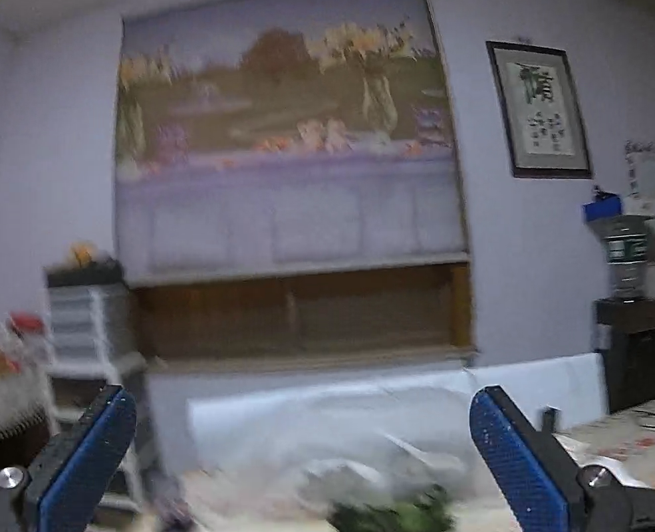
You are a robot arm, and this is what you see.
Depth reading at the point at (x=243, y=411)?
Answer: About 1.1 m
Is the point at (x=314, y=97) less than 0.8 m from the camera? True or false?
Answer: False
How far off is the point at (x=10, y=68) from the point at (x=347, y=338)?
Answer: About 2.5 m
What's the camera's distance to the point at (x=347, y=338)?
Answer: About 1.8 m
